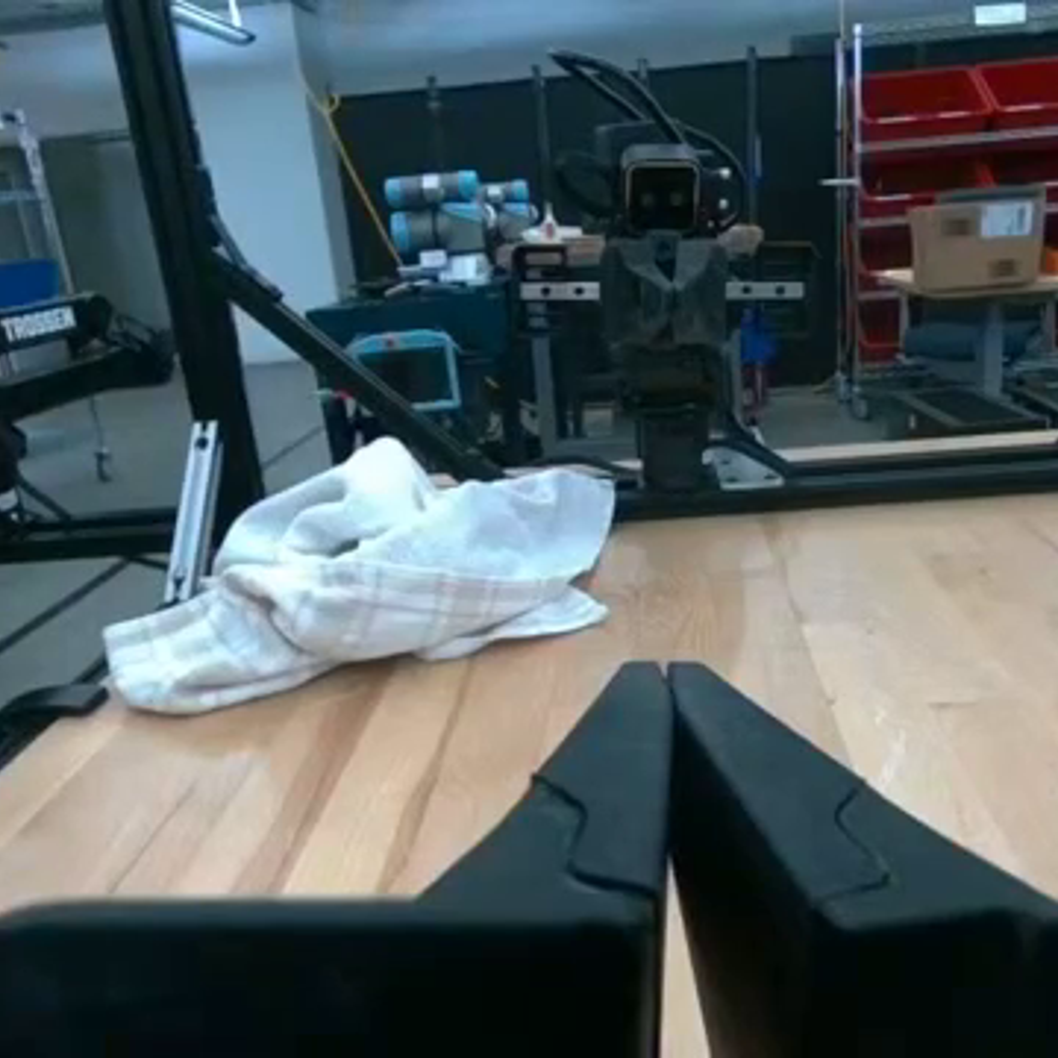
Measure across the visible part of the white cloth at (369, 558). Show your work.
Real size ≈ 29.7 cm
Opposite edges: (200, 594), (611, 508)
Size in the image = √((611 − 200)² + (594 − 508)²) = 420 px
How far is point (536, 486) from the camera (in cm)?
69.2
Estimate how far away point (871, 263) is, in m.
4.796
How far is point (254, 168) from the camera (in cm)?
507.9
